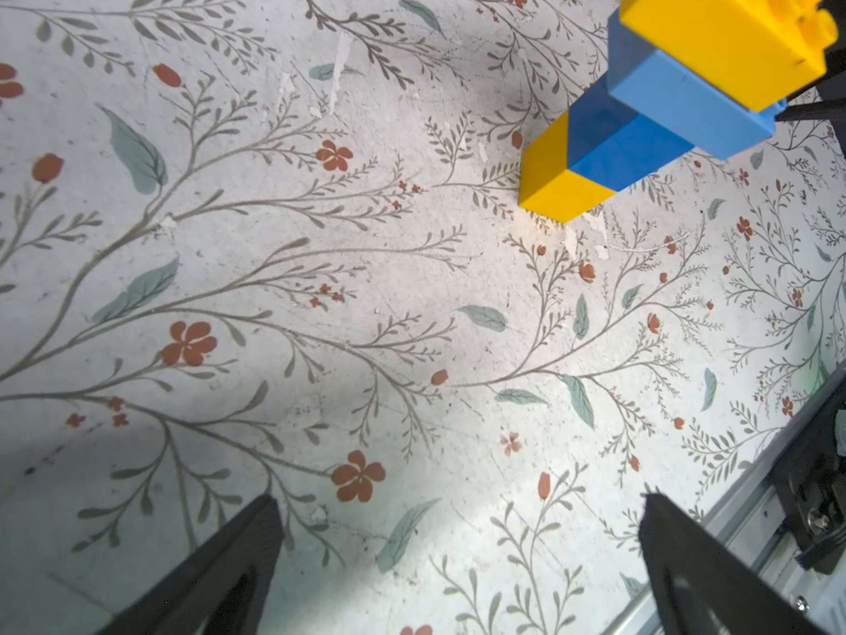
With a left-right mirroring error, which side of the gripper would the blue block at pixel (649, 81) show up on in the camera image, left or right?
Left
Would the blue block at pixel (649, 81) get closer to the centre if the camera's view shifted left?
No
